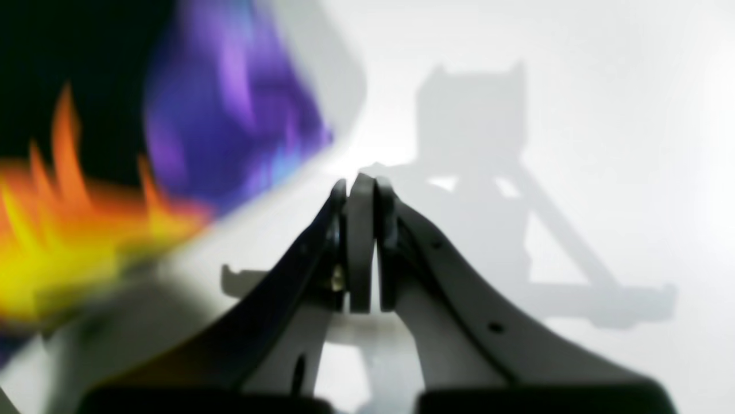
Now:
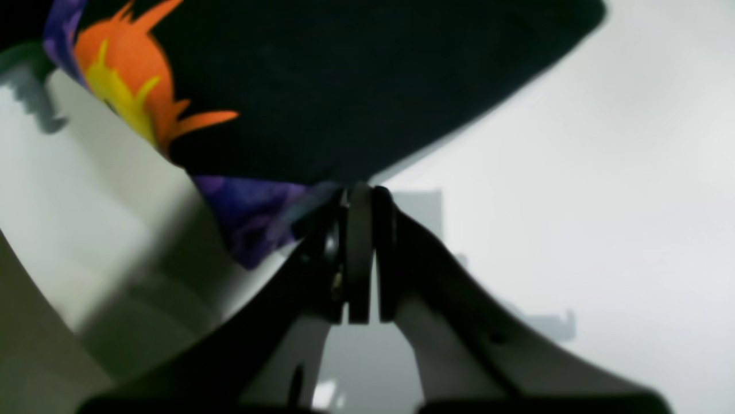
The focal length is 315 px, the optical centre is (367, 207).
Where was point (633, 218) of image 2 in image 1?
[650, 346]
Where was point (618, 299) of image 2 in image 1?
out of view
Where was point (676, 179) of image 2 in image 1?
[733, 284]
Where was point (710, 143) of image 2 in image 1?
out of view
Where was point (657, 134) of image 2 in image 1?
[712, 214]
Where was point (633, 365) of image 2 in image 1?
out of view
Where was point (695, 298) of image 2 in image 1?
out of view
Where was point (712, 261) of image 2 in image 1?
out of view
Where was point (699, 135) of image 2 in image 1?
out of view
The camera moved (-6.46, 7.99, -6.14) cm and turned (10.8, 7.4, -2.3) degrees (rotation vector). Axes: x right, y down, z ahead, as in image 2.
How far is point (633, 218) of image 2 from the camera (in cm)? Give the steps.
In image 1: (650, 346)
Lens distortion: small
Corrected for the turn = (650, 346) rotated by (-10.8, -7.4, 2.3) degrees = (602, 416)
Parallax in y = 416 - 218 = 198 px
Pixels from centre = 416 - 207 = 209 px
Depth = (focal length × move down - pixels from centre × move ahead) / parallax = (315 × 7.99 - 209 × (-6.14)) / 198 = (2516.85 - (-1283.26)) / 198 = 3800.11 / 198 = 19.2 cm
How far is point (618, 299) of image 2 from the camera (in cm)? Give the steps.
In image 1: out of view, so can't triangulate
Depth by eye ≈ 18.2 cm
